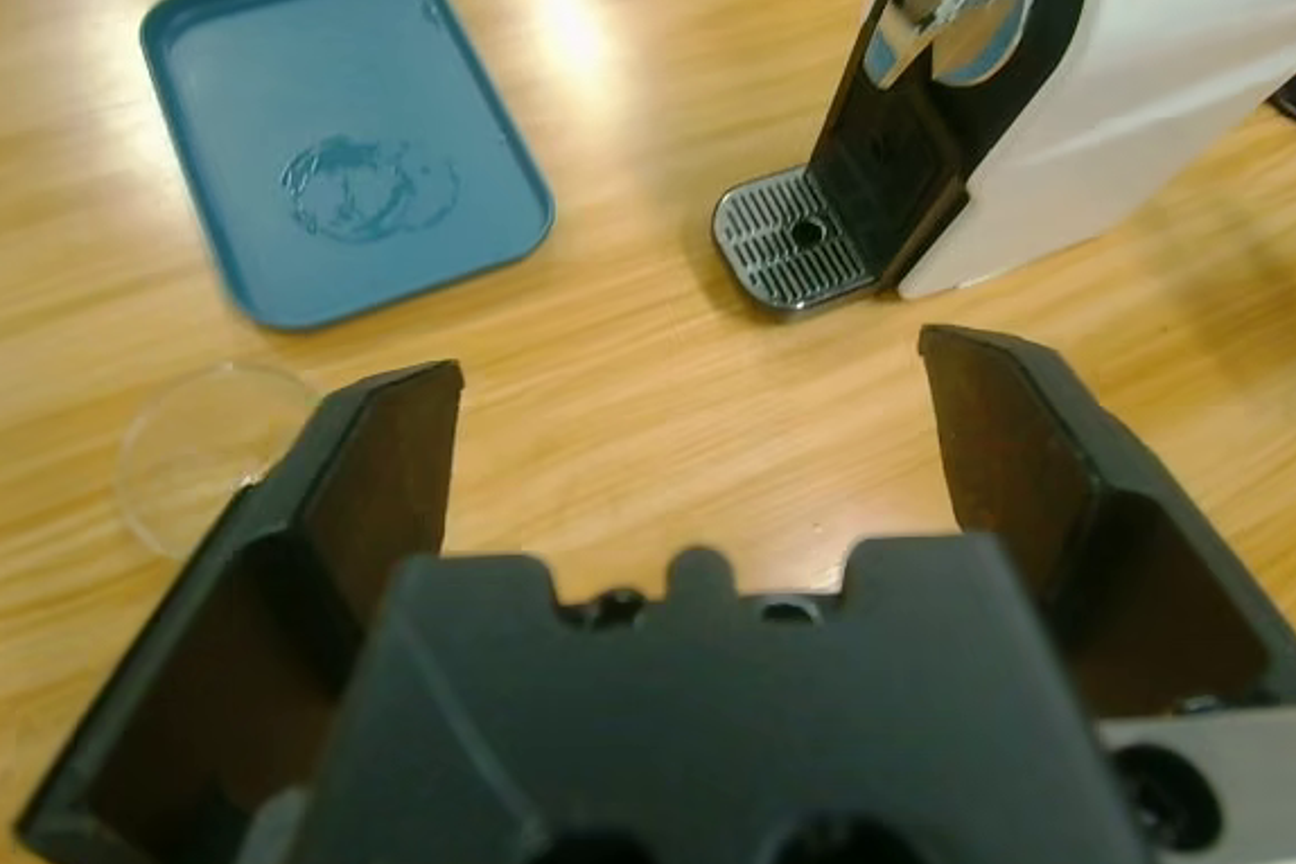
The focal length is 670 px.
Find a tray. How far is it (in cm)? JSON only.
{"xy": [339, 134], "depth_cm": 37.9}
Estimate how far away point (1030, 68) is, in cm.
24.4
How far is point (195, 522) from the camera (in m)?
0.301
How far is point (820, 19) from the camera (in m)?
0.473
